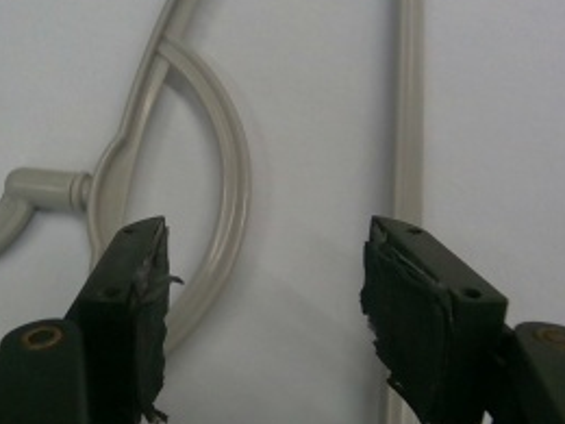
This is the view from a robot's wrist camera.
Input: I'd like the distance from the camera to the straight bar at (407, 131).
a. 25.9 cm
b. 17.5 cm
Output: b.
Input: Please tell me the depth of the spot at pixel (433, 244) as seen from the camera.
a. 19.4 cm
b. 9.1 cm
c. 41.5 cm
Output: b.
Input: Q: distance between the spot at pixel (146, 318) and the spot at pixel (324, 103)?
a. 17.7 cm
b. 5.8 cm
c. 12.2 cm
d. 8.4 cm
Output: c.
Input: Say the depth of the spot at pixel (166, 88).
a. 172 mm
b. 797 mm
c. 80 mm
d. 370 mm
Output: a.
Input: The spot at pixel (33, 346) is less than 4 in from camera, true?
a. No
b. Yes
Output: b.
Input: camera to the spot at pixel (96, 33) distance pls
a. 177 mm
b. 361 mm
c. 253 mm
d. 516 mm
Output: a.
